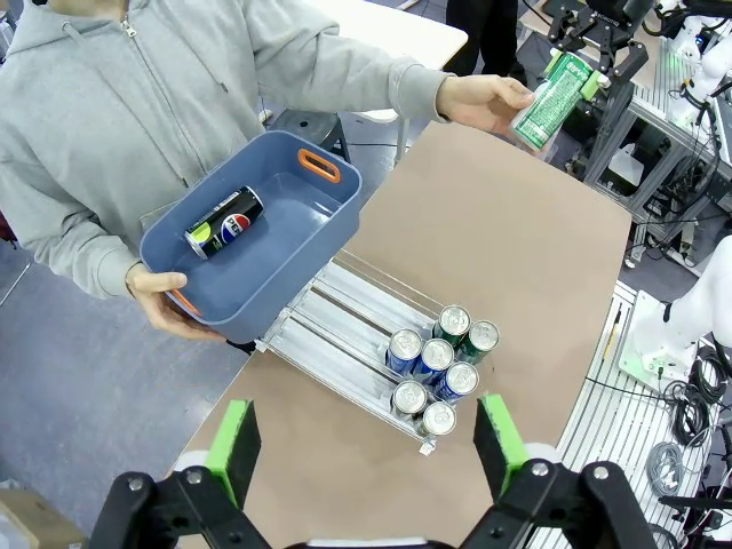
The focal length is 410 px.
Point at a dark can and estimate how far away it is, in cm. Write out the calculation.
Location: (214, 231)
Edges: (193, 248), (258, 196)
Size in the image = √((258 − 193)² + (248 − 196)²) = 83 px
Real size ≈ 11.7 cm
Distance = focal length × real size / size in the image = 410 × 11.7 / 83 = 57.8 cm
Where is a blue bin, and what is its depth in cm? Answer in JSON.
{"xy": [295, 170], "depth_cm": 64.0}
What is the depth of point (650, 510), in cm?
72.6
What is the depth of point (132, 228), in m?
0.571
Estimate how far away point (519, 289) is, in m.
0.832
